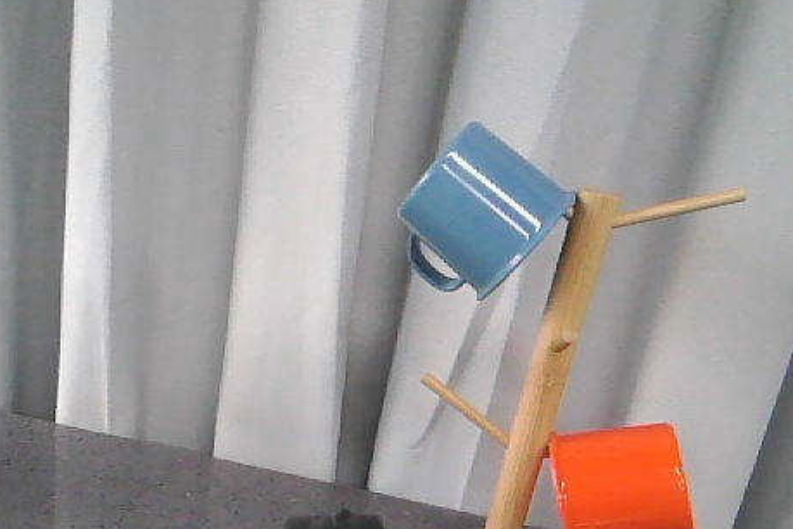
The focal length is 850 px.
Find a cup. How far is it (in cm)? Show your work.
Position in the image: (481, 206)
Opposite edges: (423, 175), (524, 257)
Size in pixels = √((524 - 423)² + (257 - 175)²) = 130 px
True size ≈ 6.6 cm
Distance = focal length · true size / size in pixels = 850 · 6.6 / 130 = 43.2 cm
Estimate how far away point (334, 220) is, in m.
0.595
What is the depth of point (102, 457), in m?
0.684
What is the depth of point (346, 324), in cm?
64.0
